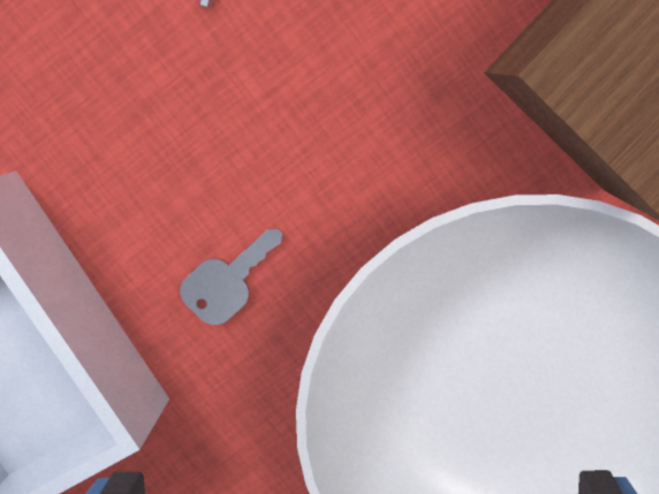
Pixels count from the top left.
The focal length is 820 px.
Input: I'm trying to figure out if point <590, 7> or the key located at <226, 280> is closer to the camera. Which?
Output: point <590, 7>
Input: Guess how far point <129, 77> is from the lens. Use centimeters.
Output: 29 centimeters
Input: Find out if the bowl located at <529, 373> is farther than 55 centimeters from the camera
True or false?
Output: false
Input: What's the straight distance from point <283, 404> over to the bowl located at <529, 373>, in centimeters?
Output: 9 centimeters
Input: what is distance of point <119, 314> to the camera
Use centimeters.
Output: 31 centimeters
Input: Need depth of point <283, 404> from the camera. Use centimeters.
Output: 31 centimeters
